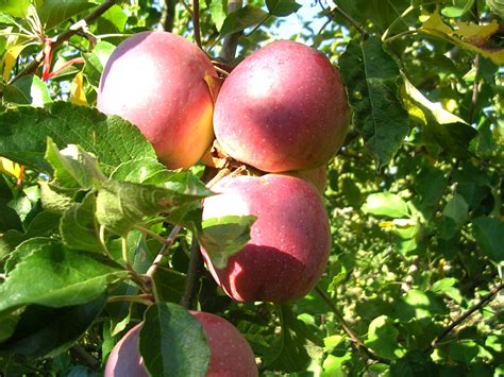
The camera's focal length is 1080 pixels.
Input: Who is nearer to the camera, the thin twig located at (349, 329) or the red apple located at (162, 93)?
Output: The red apple
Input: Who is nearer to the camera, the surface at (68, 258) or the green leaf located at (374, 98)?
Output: The surface at (68, 258)
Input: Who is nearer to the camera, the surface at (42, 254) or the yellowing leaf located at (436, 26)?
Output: The surface at (42, 254)
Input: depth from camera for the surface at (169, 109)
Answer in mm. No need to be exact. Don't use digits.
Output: Six hundred twelve millimetres
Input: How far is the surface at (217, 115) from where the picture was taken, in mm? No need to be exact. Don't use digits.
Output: Six hundred twenty-seven millimetres
